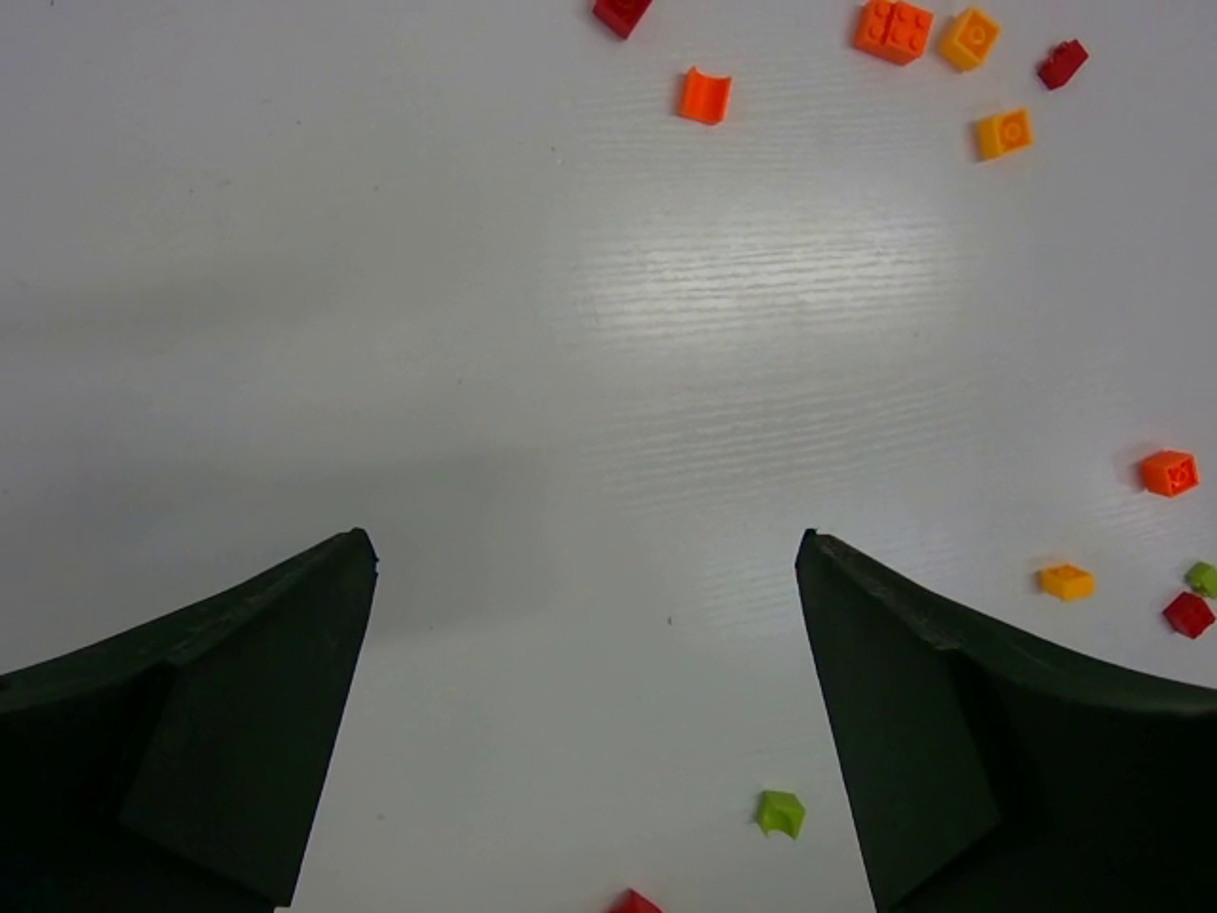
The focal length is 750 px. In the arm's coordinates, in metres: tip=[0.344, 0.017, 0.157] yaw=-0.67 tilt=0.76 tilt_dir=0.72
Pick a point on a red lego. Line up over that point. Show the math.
Red lego: at (1067, 58)
Where the gripper would land: (533, 456)
Gap right in the picture ~ 0.220 m
Gap up in the picture ~ 0.157 m
Picture right, in the arm's axes = (cos(yaw), sin(yaw)) = (cos(-0.67), sin(-0.67)) = (0.784, -0.621)
Picture up, in the arm's axes = (-sin(yaw), cos(yaw)) = (0.621, 0.784)
Move = gap right * picture right + gap up * picture up = 0.220 * (0.784, -0.621) + 0.157 * (0.621, 0.784) = (0.270, -0.014) m
Target = tip + move = (0.344, 0.017) + (0.270, -0.014) = (0.614, 0.003) m
Distance to move = sqrt(0.270**2 + (-0.014)**2) = 0.270 m
Lined up to begin with (within 0.02 m)? 0.270 >= 0.02, so no
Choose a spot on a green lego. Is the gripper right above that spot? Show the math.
Green lego: at (780, 813)
Where the gripper would land: (533, 456)
Gap right in the picture ~ 0.109 m
Gap up in the picture ~ -0.170 m
Picture right, in the arm's axes = (cos(yaw), sin(yaw)) = (cos(-0.67), sin(-0.67)) = (0.784, -0.621)
Picture up, in the arm's axes = (-sin(yaw), cos(yaw)) = (0.621, 0.784)
Move = gap right * picture right + gap up * picture up = 0.109 * (0.784, -0.621) + (-0.170) * (0.621, 0.784) = (-0.020, -0.201) m
Target = tip + move = (0.344, 0.017) + (-0.020, -0.201) = (0.324, -0.184) m
Distance to move = sqrt((-0.020)**2 + (-0.201)**2) = 0.202 m
Lined up (within 0.02 m)? 0.202 >= 0.02, so no
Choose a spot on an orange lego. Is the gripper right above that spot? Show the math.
Orange lego: at (1168, 474)
Where the gripper would land: (533, 456)
Gap right in the picture ~ 0.292 m
Gap up in the picture ~ -0.017 m
Picture right, in the arm's axes = (cos(yaw), sin(yaw)) = (cos(-0.67), sin(-0.67)) = (0.784, -0.621)
Picture up, in the arm's axes = (-sin(yaw), cos(yaw)) = (0.621, 0.784)
Move = gap right * picture right + gap up * picture up = 0.292 * (0.784, -0.621) + (-0.017) * (0.621, 0.784) = (0.218, -0.195) m
Target = tip + move = (0.344, 0.017) + (0.218, -0.195) = (0.562, -0.178) m
Distance to move = sqrt(0.218**2 + (-0.195)**2) = 0.292 m
Lined up (within 0.02 m)? 0.292 >= 0.02, so no
